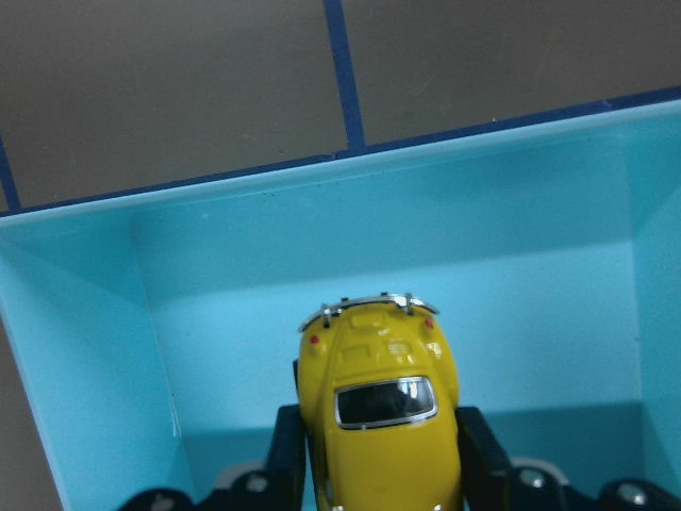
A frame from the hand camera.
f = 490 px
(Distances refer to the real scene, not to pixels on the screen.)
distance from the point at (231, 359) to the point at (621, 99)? They're about 27.6 centimetres apart.
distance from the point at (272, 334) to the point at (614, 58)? About 24.9 centimetres apart.
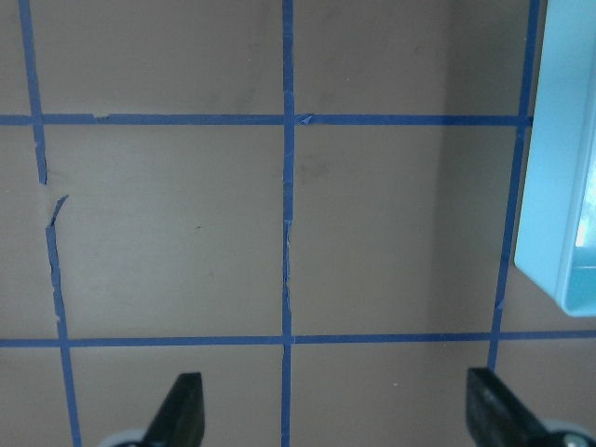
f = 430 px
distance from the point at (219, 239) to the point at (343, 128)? They're about 17.3 centimetres apart.
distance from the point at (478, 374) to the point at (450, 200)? About 34.2 centimetres apart.
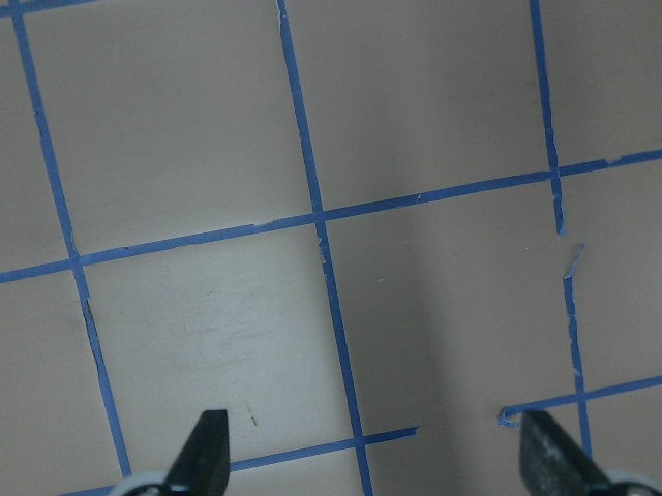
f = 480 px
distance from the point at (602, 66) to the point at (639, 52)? They're about 4.1 centimetres apart.
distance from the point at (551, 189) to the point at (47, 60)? About 50.4 centimetres apart.
